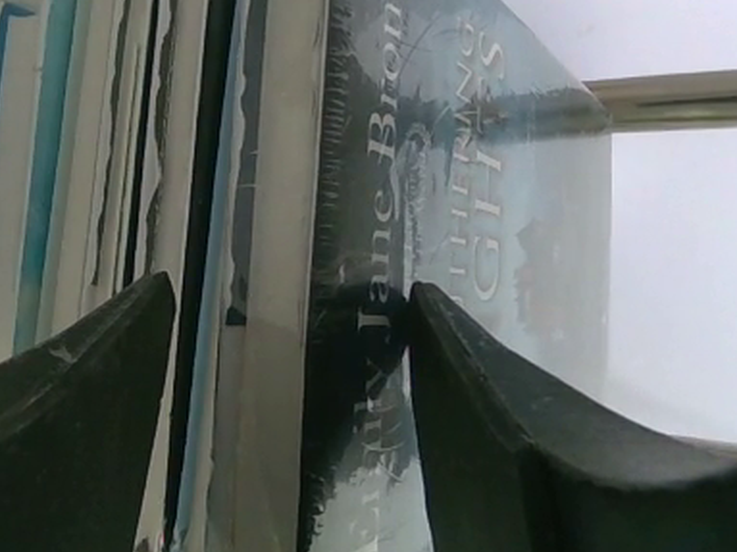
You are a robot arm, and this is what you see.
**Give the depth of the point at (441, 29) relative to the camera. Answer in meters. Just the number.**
0.167

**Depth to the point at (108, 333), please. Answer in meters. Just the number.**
0.109

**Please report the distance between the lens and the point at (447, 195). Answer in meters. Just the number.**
0.173

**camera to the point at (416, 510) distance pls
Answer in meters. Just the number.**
0.161

